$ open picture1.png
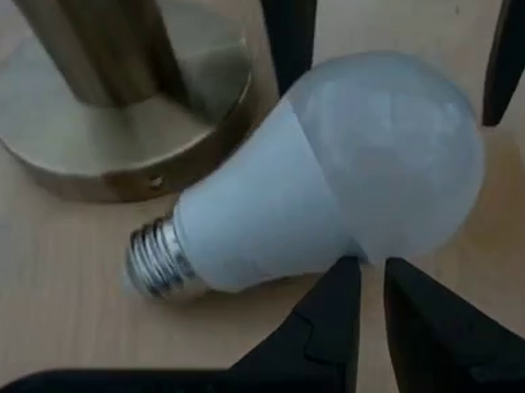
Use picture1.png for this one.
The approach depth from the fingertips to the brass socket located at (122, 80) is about 6.1 cm.
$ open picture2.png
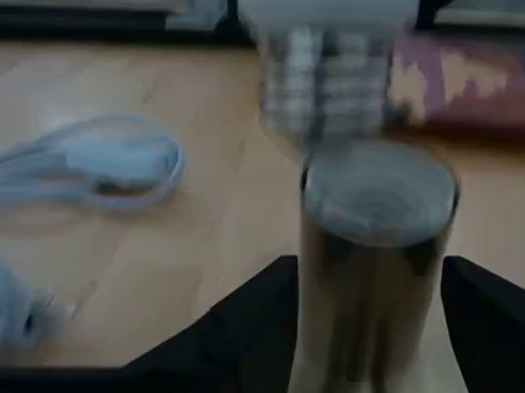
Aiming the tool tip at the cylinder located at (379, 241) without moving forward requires 0.1 cm to the right and 1.4 cm up.
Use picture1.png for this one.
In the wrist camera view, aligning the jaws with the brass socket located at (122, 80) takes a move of 8.2 cm to the left and 4.2 cm up.
